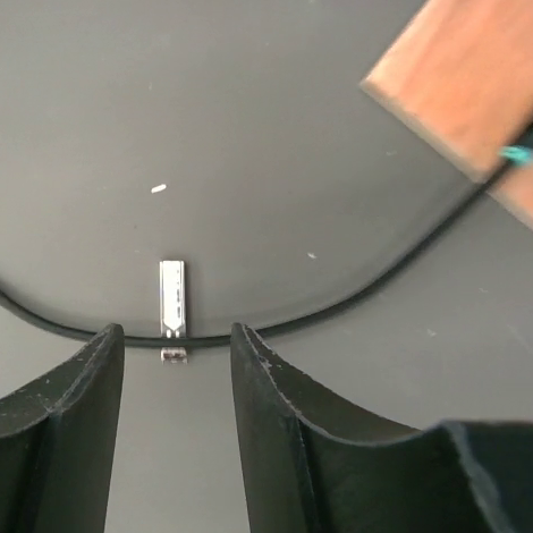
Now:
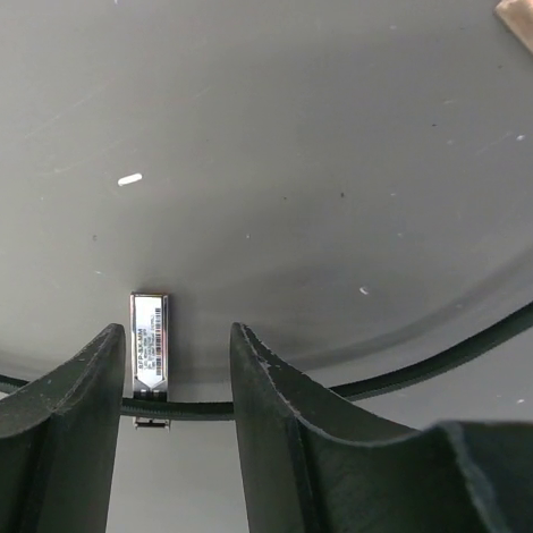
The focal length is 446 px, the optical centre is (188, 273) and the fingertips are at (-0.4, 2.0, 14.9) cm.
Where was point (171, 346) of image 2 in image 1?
[187, 297]
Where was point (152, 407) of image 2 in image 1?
[174, 344]
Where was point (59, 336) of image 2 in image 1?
[109, 297]
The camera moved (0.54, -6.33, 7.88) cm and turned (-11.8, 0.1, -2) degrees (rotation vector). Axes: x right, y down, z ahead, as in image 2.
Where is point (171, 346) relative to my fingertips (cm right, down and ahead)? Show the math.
In image 1: (187, 297)
Lens distortion: small
Without the rotation = (187, 297) rotated by (11.8, -0.1, 2) degrees = (187, 205)
Disparity in y = 205 - 346 = -141 px
Pixels from centre = 205 - 273 = -68 px
Depth = (focal length · move down - pixels from centre · move ahead) / disparity = (446 · (-6.33) - (-68) · 7.88) / (-141) = (-2823.18 - (-535.84)) / (-141) = -2287.34 / (-141) = 16.2 cm
Right of the camera = (x - centre x) · depth / focal length = (171 - 188) · 16.2 / 446 = -0.6 cm
Down from the camera = (y - centre y) · depth / focal length = (346 - 273) · 16.2 / 446 = 2.7 cm
From the fingertips = (right, down, depth) - fingertips = (-0.6, 2.7, 16.2) - (-0.4, 2.0, 14.9) = (-0.2, 0.7, 1.3) cm
Is that point where the fingertips would close? maybe
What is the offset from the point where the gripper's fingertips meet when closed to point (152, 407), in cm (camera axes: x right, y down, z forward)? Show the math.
In image 1: (174, 344)
Lens distortion: small
Without the rotation = (174, 344) rotated by (11.8, -0.1, 2) degrees = (173, 251)
Disparity in y = 251 - 407 = -156 px
Pixels from centre = 251 - 273 = -22 px
Depth = (focal length · move down - pixels from centre · move ahead) / disparity = (446 · (-6.33) - (-22) · 7.88) / (-156) = (-2823.18 - (-173.36)) / (-156) = -2649.82 / (-156) = 17.0 cm
Right of the camera = (x - centre x) · depth / focal length = (152 - 188) · 17.0 / 446 = -1.4 cm
Down from the camera = (y - centre y) · depth / focal length = (407 - 273) · 17.0 / 446 = 5.1 cm
From the fingertips = (right, down, depth) - fingertips = (-1.4, 5.1, 17.0) - (-0.4, 2.0, 14.9) = (-1.0, 3.1, 2.1) cm
Is that point where the fingertips would close? no
